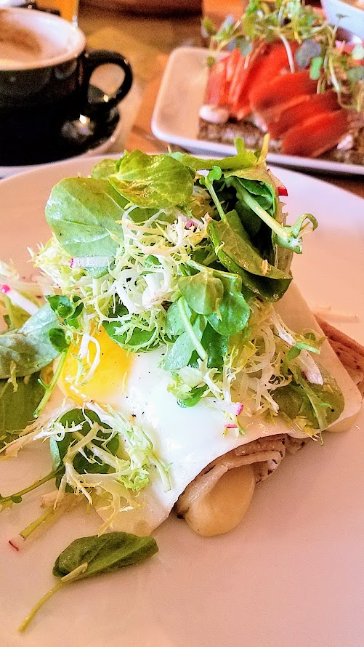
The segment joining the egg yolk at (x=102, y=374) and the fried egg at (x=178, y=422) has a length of 4 centimeters.
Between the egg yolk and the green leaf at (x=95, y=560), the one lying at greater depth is the egg yolk.
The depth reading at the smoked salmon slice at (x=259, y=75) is 52 centimeters.
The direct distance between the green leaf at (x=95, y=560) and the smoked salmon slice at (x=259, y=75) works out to 33 centimeters.
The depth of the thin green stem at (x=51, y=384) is 34 centimeters.
